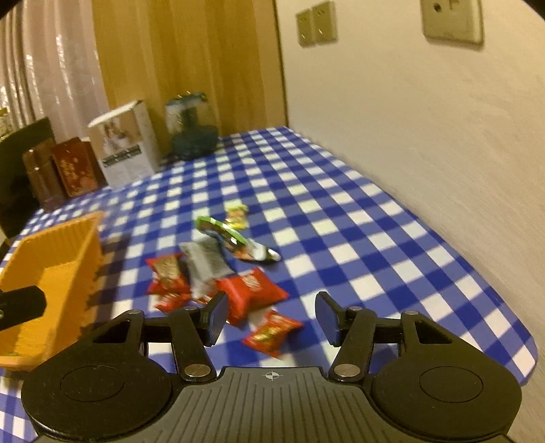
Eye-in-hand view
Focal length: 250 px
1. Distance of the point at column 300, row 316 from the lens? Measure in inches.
Around 9 inches.
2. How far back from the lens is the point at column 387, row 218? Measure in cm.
Around 33 centimetres.
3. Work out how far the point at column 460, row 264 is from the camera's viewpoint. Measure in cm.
Around 24 centimetres.
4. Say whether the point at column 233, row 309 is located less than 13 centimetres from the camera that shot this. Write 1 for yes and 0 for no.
0
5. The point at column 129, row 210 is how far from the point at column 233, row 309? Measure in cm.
Around 36 centimetres.
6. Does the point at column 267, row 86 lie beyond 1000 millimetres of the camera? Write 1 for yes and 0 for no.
0
